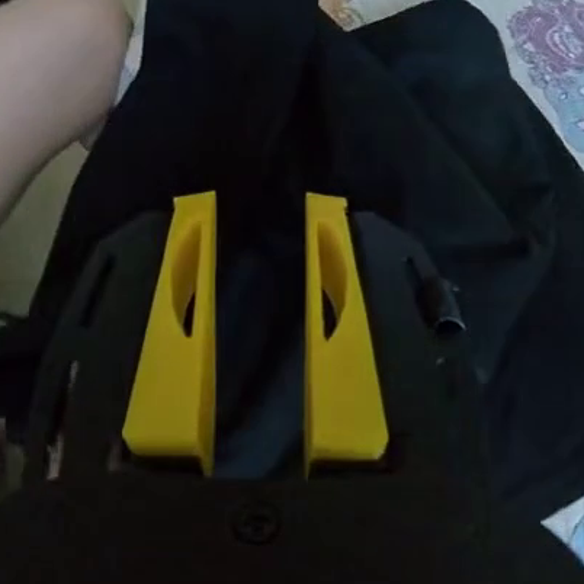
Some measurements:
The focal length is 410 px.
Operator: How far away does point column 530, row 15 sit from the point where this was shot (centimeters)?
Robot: About 28.1 cm.
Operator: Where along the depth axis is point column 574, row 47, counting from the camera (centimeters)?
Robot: About 26.9 cm.
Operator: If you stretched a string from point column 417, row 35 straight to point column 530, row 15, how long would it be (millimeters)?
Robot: About 144 mm.
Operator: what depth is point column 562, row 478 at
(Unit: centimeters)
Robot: About 20.1 cm.
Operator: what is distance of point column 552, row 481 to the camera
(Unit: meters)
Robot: About 0.202 m.
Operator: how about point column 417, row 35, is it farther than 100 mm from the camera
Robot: Yep.
